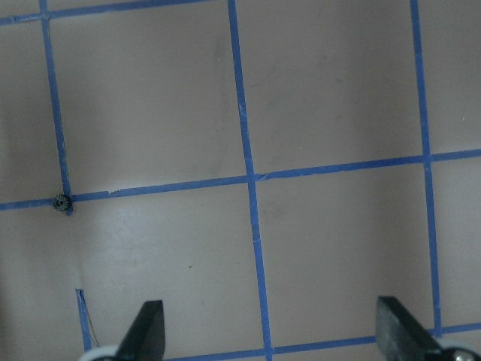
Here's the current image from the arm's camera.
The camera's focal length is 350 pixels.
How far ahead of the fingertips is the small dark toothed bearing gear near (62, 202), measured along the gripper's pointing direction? 304 mm
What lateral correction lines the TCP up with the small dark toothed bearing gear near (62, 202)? left by 251 mm
